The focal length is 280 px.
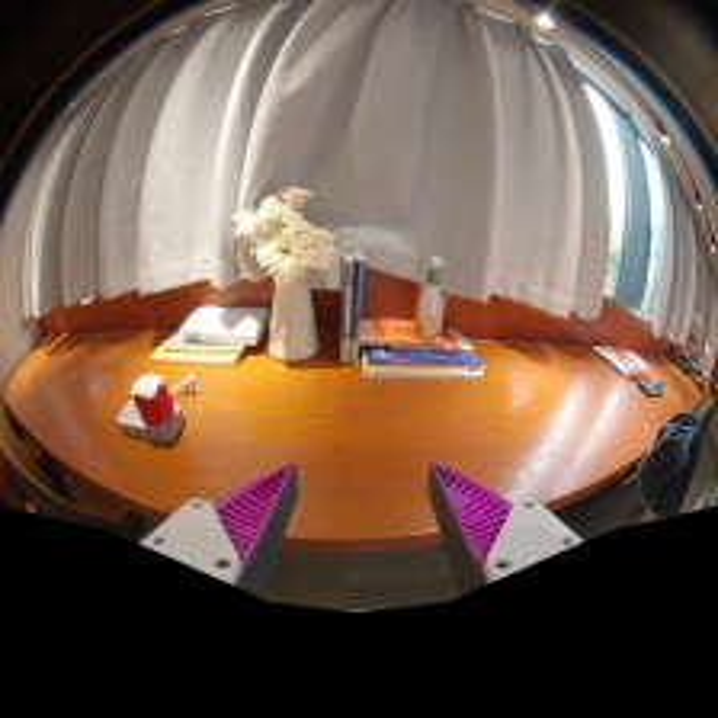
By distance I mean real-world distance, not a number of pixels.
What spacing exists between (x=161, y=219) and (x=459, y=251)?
777 millimetres

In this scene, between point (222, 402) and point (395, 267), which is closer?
point (222, 402)

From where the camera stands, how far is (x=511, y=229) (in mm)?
651

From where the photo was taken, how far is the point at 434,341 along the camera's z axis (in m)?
0.692

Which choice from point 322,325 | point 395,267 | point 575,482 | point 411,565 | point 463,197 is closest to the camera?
point 575,482

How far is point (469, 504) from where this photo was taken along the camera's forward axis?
0.103 metres

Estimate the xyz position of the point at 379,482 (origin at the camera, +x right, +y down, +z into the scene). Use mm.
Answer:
(29, 176, 370)

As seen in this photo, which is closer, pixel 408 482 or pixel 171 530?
pixel 171 530

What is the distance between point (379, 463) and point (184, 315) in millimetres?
757

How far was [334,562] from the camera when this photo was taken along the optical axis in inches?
34.53

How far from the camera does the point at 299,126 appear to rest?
494 millimetres

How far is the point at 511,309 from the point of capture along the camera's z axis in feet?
2.669

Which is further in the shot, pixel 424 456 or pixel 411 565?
pixel 411 565

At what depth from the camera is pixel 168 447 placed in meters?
0.376

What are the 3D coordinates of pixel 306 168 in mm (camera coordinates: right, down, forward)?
(-137, -488, 590)

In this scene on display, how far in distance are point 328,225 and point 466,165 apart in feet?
1.315

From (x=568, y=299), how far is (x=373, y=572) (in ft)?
3.770

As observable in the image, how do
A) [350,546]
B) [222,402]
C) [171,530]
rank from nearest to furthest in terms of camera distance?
1. [171,530]
2. [350,546]
3. [222,402]

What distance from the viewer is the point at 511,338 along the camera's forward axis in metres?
0.859

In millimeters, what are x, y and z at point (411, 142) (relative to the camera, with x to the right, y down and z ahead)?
(139, -574, 570)

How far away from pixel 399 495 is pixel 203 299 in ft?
2.491

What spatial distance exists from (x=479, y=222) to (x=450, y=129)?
287mm

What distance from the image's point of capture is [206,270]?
0.692 m
